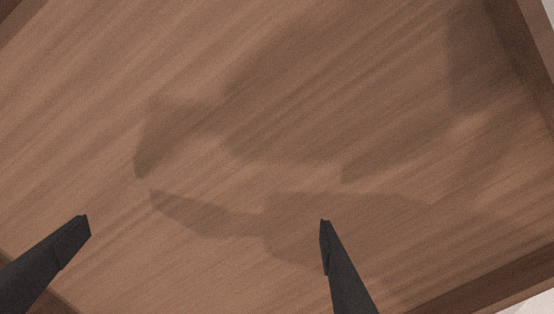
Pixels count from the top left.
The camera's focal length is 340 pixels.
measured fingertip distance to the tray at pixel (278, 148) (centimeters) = 5.1
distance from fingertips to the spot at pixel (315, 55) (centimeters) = 8.9
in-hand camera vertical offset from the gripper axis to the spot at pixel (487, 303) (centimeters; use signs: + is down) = +5.7
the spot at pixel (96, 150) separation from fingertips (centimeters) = 7.2
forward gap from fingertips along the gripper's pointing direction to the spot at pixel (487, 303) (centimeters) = 1.4
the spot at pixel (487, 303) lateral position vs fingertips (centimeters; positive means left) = -14.3
